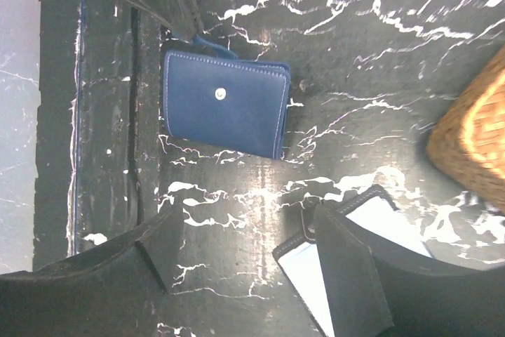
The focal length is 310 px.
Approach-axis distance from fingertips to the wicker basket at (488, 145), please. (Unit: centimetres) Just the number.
7.0
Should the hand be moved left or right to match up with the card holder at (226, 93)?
left
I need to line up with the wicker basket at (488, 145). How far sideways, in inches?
6.8 right
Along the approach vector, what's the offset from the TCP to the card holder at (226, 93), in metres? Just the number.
0.114
